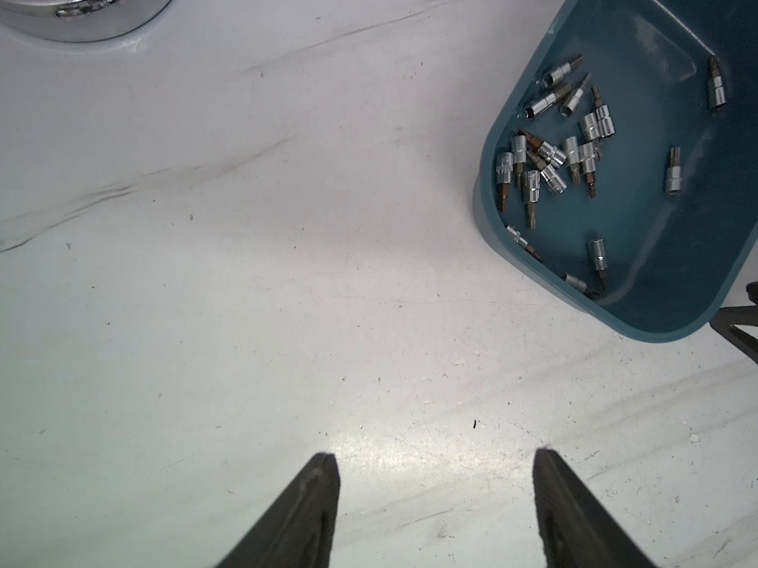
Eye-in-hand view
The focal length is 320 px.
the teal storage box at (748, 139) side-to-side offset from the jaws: right 23.5 centimeters
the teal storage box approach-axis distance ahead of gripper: 18.7 centimeters
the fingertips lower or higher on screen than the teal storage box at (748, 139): lower
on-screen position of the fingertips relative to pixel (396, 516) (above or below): above
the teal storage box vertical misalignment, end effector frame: up 6.7 centimeters
